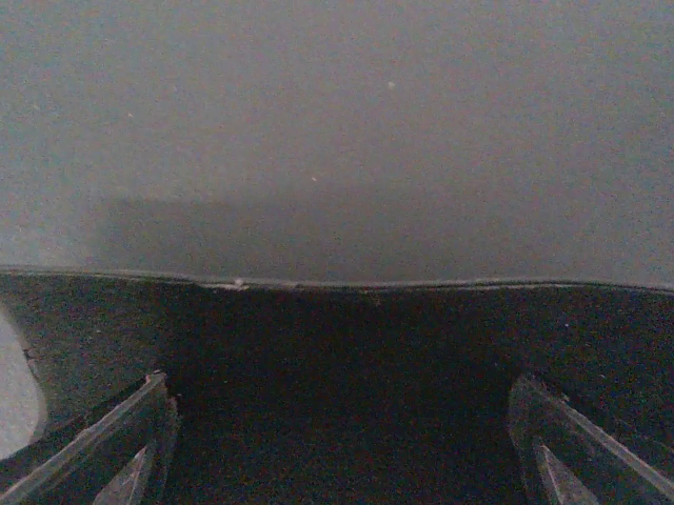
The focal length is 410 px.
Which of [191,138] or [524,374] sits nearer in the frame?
[524,374]

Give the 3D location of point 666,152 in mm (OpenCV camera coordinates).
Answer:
(92, -28, 112)

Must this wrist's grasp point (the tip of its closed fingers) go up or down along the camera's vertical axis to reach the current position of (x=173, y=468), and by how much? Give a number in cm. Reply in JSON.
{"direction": "down", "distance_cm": 1.8}

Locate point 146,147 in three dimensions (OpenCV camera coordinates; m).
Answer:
(-0.050, -0.028, 0.109)

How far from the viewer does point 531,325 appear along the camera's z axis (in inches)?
3.94

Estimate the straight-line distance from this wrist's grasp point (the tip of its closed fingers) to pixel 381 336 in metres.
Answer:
0.017

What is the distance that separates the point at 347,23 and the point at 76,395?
12.0 centimetres

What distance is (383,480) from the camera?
0.321ft

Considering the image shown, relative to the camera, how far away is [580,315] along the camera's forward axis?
10.0 cm

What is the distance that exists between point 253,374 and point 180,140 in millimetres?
64

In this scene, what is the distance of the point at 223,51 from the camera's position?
11.4 centimetres

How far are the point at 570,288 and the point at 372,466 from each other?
0.065 m

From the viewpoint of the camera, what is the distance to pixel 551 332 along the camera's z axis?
0.100m

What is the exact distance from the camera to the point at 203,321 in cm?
9.8

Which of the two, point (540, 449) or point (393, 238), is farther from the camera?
point (393, 238)

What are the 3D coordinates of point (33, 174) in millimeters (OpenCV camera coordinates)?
(-79, -21, 108)

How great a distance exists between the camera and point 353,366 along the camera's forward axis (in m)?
0.099

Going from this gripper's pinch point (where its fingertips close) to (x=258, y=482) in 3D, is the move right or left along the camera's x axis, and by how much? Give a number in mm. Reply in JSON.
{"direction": "left", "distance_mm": 20}

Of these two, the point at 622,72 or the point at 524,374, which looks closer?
the point at 524,374

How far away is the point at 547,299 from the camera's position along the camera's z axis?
0.330 feet

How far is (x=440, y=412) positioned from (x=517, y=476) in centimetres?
2.3

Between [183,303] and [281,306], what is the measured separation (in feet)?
0.076

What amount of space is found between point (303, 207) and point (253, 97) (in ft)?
0.112

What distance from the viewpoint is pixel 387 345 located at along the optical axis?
0.099 meters

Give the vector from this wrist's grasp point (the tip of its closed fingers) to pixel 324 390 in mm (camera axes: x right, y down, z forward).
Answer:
(-5, 0, 3)
